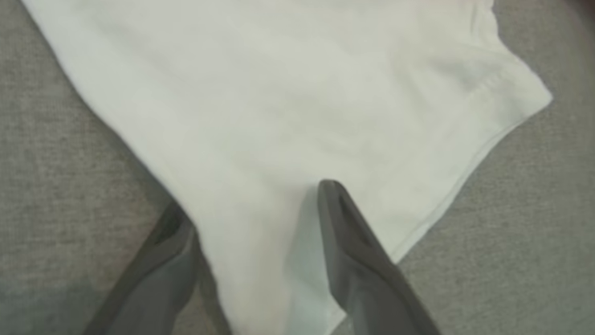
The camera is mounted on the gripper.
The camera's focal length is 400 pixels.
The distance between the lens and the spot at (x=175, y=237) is 0.08 meters.
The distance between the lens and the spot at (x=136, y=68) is 0.09 meters.
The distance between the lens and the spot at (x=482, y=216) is 0.14 meters.
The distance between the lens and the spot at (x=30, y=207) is 0.07 meters.
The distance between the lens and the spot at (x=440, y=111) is 0.13 meters.
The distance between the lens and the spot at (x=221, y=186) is 0.09 meters.
